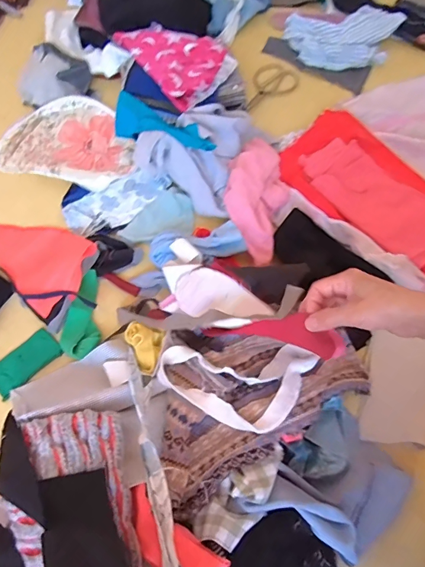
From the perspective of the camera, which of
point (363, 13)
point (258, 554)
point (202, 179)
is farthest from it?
point (363, 13)

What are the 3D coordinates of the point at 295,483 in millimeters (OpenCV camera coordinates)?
(99, 239, 490)

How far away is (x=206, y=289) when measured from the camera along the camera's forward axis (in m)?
0.577

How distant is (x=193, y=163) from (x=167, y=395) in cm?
37.7

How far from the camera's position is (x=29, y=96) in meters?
0.815

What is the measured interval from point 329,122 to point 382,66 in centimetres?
21.6

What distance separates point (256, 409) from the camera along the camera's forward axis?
49.7 centimetres

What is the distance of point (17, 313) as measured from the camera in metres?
0.629

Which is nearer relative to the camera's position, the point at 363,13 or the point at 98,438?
the point at 98,438

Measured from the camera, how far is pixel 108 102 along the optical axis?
0.821 meters

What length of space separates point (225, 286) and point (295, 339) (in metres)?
0.145

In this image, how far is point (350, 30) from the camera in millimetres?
840

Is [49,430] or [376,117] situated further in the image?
[376,117]

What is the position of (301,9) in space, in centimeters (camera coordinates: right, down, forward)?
(19.6, -60.3, 90.3)

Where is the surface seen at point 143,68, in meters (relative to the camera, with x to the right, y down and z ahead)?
(-0.125, -0.389, 0.744)

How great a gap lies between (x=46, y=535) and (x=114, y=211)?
481 mm

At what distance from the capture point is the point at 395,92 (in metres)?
0.809

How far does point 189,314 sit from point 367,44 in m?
0.697

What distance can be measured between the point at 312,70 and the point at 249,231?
434 mm

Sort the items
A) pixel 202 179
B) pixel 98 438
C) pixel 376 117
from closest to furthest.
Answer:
pixel 98 438 → pixel 202 179 → pixel 376 117

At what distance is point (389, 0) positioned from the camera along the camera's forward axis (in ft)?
2.999

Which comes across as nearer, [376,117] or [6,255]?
[6,255]

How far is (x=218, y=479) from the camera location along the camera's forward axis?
1.540 ft
